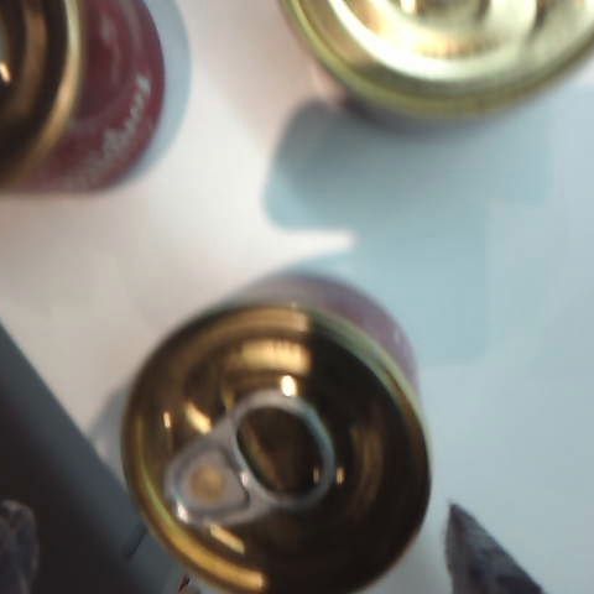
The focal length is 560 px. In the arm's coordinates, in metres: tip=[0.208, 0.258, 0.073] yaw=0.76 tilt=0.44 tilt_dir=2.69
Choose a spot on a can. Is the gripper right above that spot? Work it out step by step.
Can: pixel (277, 458)
Going straight down, the gripper lands at: (247, 502)
Offset right in the picture ≈ 0.005 m
Offset up in the picture ≈ 0.009 m
Picture right, in the arm's axes = (cos(yaw), sin(yaw)) = (cos(0.76), sin(0.76)) = (0.725, 0.689)
Picture up, in the arm's axes = (-sin(yaw), cos(yaw)) = (-0.689, 0.725)
Move = offset right × picture right + offset up × picture up = 0.005 × (0.725, 0.689) + 0.009 × (-0.689, 0.725) = (-0.003, 0.010) m
Target = tip + move = (0.208, 0.258) + (-0.003, 0.010) = (0.205, 0.268) m
Length of the move = √((-0.003)² + 0.010²) = 0.010 m
Lined up (within 0.02 m)? 0.010 < 0.02, so yes
